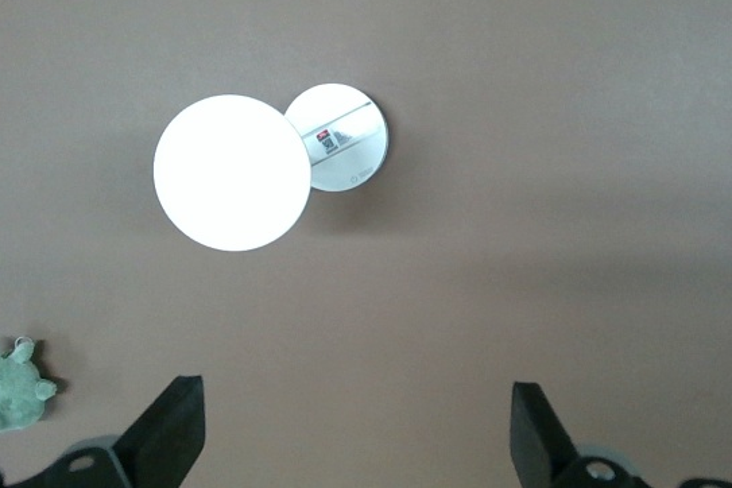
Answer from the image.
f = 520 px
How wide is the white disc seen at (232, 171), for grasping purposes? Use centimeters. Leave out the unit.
11.5

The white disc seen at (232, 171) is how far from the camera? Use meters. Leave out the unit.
0.394

